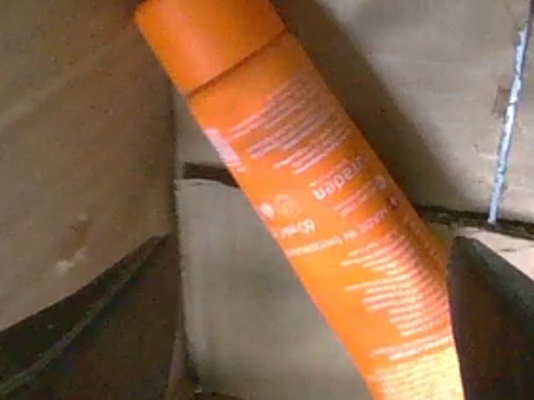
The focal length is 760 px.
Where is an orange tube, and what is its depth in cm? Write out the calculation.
Location: (304, 185)
Opposite edges: (280, 249), (394, 179)
Apparent size = sqrt((394 - 280)**2 + (249 - 179)**2) = 134 px
Physical size ~ 3.7 cm
Depth = focal length * physical size / apparent size = 760 * 3.7 / 134 = 21.0 cm
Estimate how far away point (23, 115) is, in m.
0.173
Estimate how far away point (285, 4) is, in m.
0.215
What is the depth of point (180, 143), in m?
0.239
